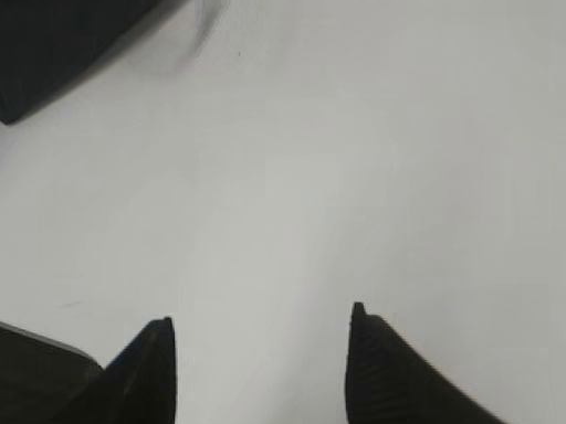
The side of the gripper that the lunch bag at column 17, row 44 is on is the left.
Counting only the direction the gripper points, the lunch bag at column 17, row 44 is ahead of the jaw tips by 30.6 centimeters.
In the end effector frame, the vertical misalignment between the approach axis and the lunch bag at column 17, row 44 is 3.9 centimeters up.
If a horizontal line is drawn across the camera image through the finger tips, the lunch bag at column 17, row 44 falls above it.
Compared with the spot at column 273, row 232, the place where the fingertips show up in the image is lower.
